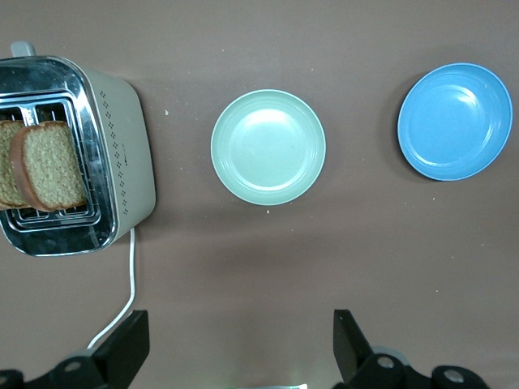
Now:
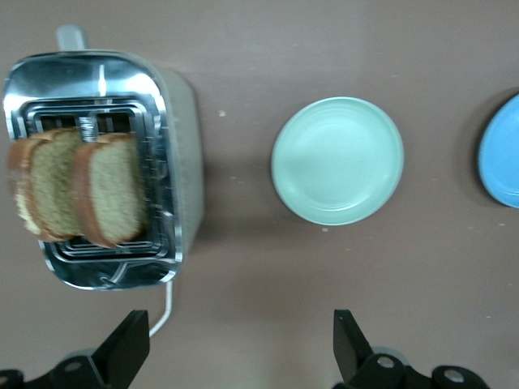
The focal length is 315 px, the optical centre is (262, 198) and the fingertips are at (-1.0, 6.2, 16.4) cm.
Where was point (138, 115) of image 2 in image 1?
[70, 105]
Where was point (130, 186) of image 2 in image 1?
[67, 164]
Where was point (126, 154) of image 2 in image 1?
[64, 138]
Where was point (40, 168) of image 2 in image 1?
out of view
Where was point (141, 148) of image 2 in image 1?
[74, 132]
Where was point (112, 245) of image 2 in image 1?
[49, 210]
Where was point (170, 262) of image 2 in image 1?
[106, 228]
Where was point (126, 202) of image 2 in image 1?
[64, 176]
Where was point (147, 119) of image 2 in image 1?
[77, 107]
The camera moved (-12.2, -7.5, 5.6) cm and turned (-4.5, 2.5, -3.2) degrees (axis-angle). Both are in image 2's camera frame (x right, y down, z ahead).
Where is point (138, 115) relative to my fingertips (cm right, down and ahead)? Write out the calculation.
Same point in image 1: (70, 105)
Lens distortion: small
Corrected for the turn = (70, 105) rotated by (4.5, -2.5, 3.2) degrees = (51, 63)
Parallax in x = 51 − 138 = -87 px
Pixels from centre = 51 − 262 = -211 px
Depth = (focal length × move right − pixels from centre × move ahead) / parallax = (315 × (-12.2) − (-211) × 5.6) / (-87) = (-3843 − (-1181.6)) / (-87) = -2661.4 / (-87) = 30.6 cm
Right of the camera = (x − centre x) × depth / focal length = (138 − 262) × 30.6 / 315 = -12.0 cm
Down from the camera = (y − centre y) × depth / focal length = (115 − 198) × 30.6 / 315 = -8.1 cm
From the fingertips = (right, down, depth) − fingertips = (-12.0, -8.1, 30.6) − (-1.0, 6.2, 16.4) = (-11.0, -14.3, 14.2) cm
Is that point where the fingertips would close? no
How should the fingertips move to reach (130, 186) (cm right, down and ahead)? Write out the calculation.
Same point in image 1: (67, 164)
Lens distortion: small
Corrected for the turn = (67, 164) rotated by (4.5, -2.5, 3.2) degrees = (48, 126)
Parallax in x = 48 − 130 = -82 px
Pixels from centre = 48 − 262 = -214 px
Depth = (focal length × move right − pixels from centre × move ahead) / parallax = (315 × (-12.2) − (-214) × 5.6) / (-82) = (-3843 − (-1198.4)) / (-82) = -2644.6 / (-82) = 32.3 cm
Right of the camera = (x − centre x) × depth / focal length = (130 − 262) × 32.3 / 315 = -13.5 cm
Down from the camera = (y − centre y) × depth / focal length = (186 − 198) × 32.3 / 315 = -1.2 cm
From the fingertips = (right, down, depth) − fingertips = (-13.5, -1.2, 32.3) − (-1.0, 6.2, 16.4) = (-12.5, -7.4, 15.9) cm
Is that point where the fingertips would close? no
